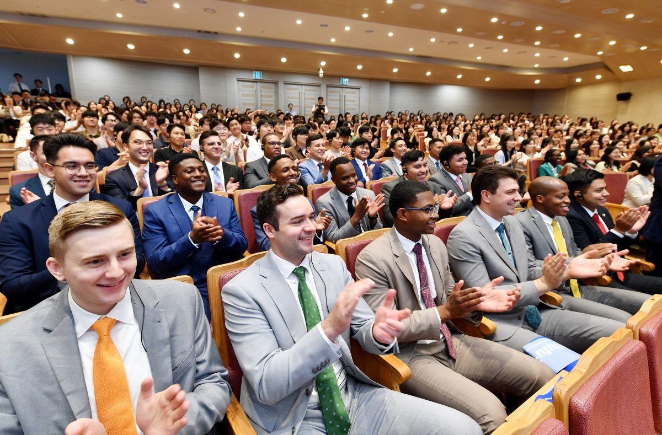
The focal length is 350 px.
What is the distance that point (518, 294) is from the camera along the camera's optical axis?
1503 millimetres

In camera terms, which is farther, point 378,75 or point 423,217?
point 378,75

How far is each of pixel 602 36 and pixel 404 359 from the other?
12.1m

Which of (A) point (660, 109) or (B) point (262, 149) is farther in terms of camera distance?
(A) point (660, 109)

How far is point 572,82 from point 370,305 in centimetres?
2025

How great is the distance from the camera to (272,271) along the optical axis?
4.52 feet

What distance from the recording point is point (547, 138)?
6.63m

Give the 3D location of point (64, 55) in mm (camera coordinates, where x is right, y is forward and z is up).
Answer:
(-9597, 12711, 5848)

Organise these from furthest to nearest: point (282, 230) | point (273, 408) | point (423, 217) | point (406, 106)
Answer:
1. point (406, 106)
2. point (423, 217)
3. point (282, 230)
4. point (273, 408)

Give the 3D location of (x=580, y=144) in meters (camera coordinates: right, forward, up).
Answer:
(5.06, 7.16, 1.48)

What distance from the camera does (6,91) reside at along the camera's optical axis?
42.5 ft

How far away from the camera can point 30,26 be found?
874 centimetres

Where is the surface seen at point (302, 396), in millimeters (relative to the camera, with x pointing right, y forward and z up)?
(-98, 1212, -616)

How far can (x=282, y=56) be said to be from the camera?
39.1 feet

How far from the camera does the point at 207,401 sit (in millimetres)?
1063

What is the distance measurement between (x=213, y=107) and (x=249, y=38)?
2454 millimetres

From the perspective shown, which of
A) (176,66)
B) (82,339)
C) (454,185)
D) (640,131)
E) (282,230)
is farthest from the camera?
(176,66)

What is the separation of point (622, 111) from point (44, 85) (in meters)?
24.1

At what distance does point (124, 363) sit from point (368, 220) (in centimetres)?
221

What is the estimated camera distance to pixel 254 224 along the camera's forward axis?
8.79 ft

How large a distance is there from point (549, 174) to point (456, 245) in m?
3.55

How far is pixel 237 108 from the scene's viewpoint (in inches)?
536

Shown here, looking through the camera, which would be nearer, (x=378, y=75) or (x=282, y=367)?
(x=282, y=367)
